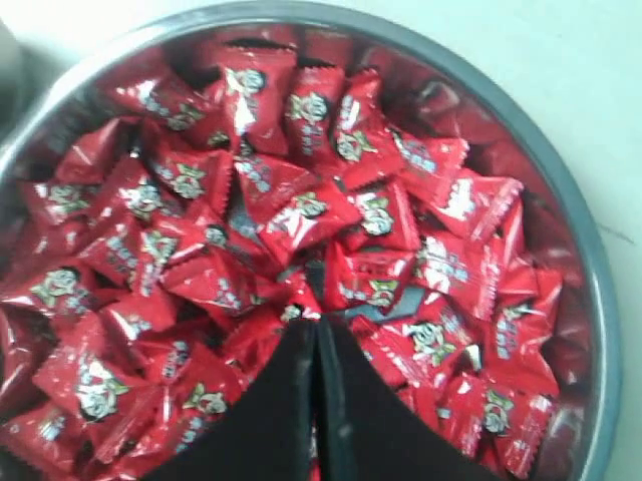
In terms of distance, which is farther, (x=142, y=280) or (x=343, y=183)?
(x=343, y=183)

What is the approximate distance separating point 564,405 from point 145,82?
0.19 m

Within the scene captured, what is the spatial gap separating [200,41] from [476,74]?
0.338 ft

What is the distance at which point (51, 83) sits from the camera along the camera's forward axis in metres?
0.22

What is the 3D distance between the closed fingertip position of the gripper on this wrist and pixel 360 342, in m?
0.07

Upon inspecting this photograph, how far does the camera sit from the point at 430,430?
7.2cm

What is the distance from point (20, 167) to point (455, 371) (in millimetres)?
178

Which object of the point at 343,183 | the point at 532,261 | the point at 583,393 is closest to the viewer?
the point at 583,393

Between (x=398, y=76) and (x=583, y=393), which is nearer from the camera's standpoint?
(x=583, y=393)

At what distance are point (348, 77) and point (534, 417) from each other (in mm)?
145

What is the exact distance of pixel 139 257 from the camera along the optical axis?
184mm

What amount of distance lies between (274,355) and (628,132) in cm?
18.6

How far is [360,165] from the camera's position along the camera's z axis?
0.20 metres

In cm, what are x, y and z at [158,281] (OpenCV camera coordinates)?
(-5.8, 2.2, 17.9)

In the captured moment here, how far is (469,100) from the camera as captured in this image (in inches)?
7.09

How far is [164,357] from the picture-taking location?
0.18 m

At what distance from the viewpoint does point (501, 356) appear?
0.18 metres

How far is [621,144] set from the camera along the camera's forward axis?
20.6 centimetres

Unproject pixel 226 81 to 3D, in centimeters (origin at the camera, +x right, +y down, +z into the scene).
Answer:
(-3.6, -5.3, 19.1)

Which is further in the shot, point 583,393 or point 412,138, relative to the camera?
point 412,138

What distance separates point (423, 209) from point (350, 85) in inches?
2.27

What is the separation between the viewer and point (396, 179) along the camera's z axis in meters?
0.20

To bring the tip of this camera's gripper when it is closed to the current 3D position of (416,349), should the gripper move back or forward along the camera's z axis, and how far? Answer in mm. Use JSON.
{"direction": "forward", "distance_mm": 65}

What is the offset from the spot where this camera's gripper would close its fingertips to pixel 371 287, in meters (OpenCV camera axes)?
(0.020, -0.006, 0.066)

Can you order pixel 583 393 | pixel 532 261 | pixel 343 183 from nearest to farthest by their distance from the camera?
1. pixel 583 393
2. pixel 532 261
3. pixel 343 183

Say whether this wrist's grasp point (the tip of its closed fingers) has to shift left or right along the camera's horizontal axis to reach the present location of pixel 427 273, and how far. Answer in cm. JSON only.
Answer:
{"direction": "right", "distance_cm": 4.3}

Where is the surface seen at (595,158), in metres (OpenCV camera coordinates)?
(0.114, -0.025, 0.206)
